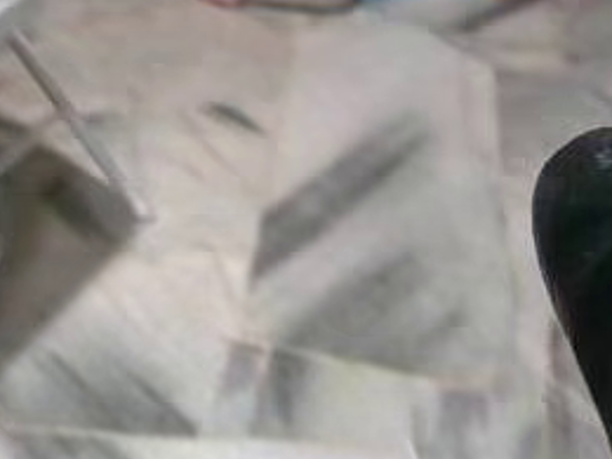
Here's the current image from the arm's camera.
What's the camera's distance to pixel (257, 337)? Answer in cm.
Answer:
It's about 115.7 cm away.
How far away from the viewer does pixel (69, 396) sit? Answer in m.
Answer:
I'd estimate 1.120 m.
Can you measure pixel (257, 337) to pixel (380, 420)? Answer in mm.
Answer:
The distance is about 180 mm.
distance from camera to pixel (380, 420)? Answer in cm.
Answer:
Depth: 106.6 cm.
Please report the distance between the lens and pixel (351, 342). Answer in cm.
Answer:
113.9 cm or so.
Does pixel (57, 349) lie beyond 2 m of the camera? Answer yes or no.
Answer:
no
